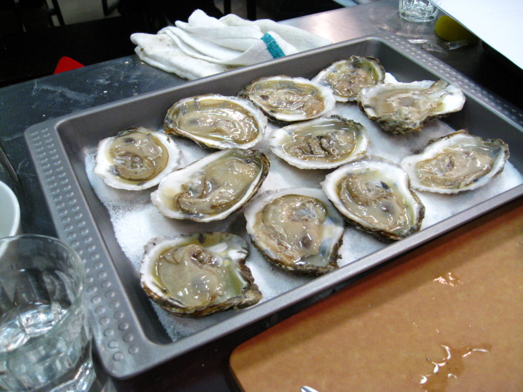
Prompt: Assess if the open oyster shell seen at (198, 274) is at a larger distance from the camera than the lemon wedge.
Response: no

Prompt: what is distance of the folded cloth napkin to the camera
[centimeters]
Response: 70.0

Prompt: Is pixel (111, 221) nearer the camera than pixel (58, 36), or is it the reverse?
Response: pixel (111, 221)

Prompt: Depth of pixel (304, 248) from the viewer? [centimeters]
Response: 50.7

Prompt: What's the z-distance of pixel (379, 15) from the camera? [centimeters]
Response: 81.8

Prompt: What's the spatial distance between the open oyster shell seen at (198, 274) and the lemon wedge seen at (452, 30)? [centimeters]
Response: 48.8

